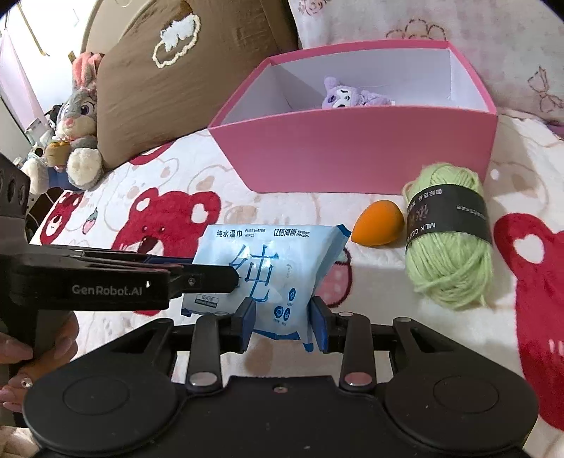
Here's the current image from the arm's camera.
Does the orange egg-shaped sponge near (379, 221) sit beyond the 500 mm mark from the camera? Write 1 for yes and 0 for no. 0
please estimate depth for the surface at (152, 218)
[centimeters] 40.1 cm
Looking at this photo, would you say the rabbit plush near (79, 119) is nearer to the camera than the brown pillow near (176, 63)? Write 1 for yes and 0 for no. 0
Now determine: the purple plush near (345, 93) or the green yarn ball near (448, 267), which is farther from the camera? the purple plush
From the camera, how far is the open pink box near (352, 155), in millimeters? 232 mm
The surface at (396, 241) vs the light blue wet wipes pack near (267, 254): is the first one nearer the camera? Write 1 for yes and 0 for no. 0
